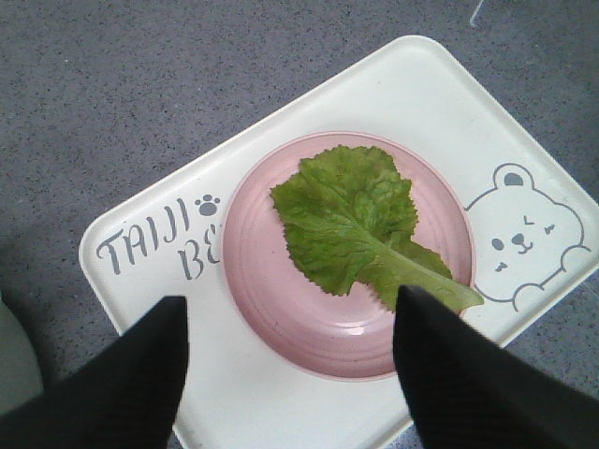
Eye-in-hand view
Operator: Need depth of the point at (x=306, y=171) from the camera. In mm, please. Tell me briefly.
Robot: Its depth is about 381 mm.
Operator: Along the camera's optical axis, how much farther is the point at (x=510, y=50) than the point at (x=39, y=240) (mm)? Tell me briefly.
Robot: Estimated 78 mm.
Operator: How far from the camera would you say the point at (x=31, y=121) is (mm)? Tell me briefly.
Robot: Somewhere near 415 mm.
